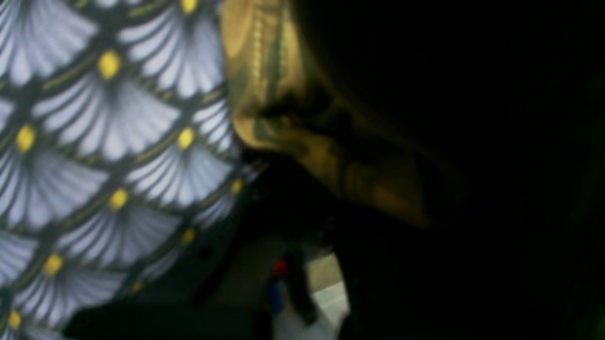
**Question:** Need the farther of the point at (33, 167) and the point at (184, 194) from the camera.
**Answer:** The point at (184, 194)

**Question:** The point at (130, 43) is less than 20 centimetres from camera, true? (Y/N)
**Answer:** Y

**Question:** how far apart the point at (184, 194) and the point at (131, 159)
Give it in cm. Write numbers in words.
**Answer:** Two centimetres

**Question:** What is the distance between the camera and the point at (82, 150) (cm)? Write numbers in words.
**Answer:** Seven centimetres

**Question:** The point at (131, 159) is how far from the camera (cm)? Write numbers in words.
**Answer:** Eight centimetres

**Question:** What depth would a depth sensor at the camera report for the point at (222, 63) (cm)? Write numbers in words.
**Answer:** Eight centimetres

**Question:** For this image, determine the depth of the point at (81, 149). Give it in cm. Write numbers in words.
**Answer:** Seven centimetres

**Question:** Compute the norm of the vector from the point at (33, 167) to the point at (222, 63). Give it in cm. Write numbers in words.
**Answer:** Six centimetres

